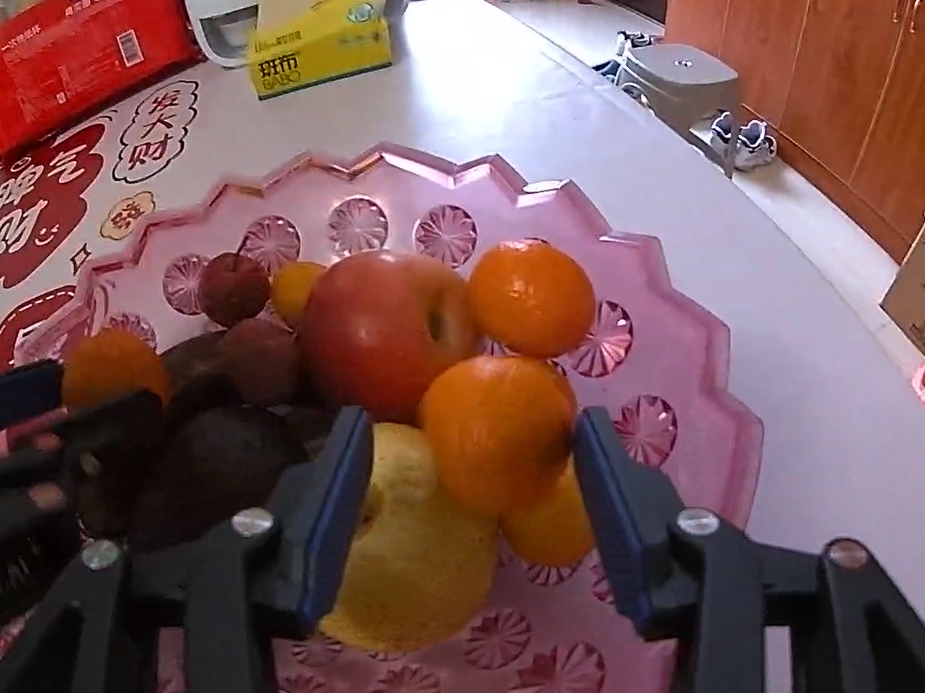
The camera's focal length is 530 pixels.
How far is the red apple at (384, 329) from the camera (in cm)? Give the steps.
Physical size ≈ 6.6 cm
Endpoints: (322, 395), (445, 265)
Size in pixels = √((445 - 322)² + (395 - 265)²) = 179 px
Depth = focal length · physical size / size in pixels = 530 · 6.6 / 179 = 19.5 cm
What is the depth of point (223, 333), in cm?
20.4
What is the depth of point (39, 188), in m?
0.40
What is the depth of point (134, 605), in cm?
6.0
